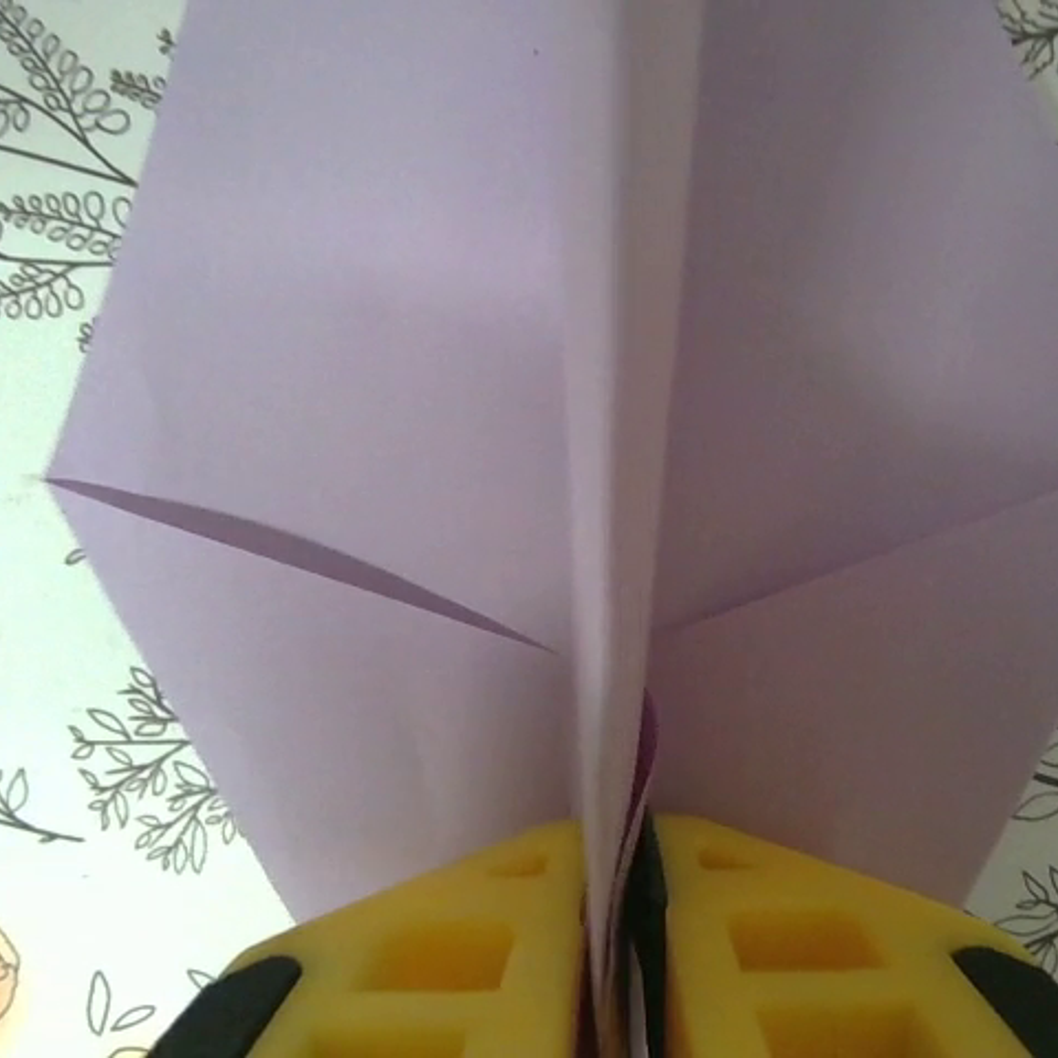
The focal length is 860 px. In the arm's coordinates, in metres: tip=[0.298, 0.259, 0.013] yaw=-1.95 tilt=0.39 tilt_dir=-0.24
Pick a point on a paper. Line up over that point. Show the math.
Paper: pixel (382, 439)
Where the gripper would land: (623, 856)
Gap right in the image: about -0.024 m
Gap up in the image: about 0.046 m
Image right, in the arm's axes = (cos(yaw), sin(yaw)) = (cos(-1.95), sin(-1.95)) = (-0.370, -0.929)
Image up, in the arm's axes = (-sin(yaw), cos(yaw)) = (0.929, -0.370)
Move = gap right * image right + gap up * image up = -0.024 * (-0.370, -0.929) + 0.046 * (0.929, -0.370) = (0.052, 0.005) m
Target = tip + move = (0.298, 0.259) + (0.052, 0.005) = (0.350, 0.264) m
Length of the move = sqrt(0.052^2 + 0.005^2) = 0.052 m
Lined up already (within 0.02 m)? 0.052 >= 0.02, so no
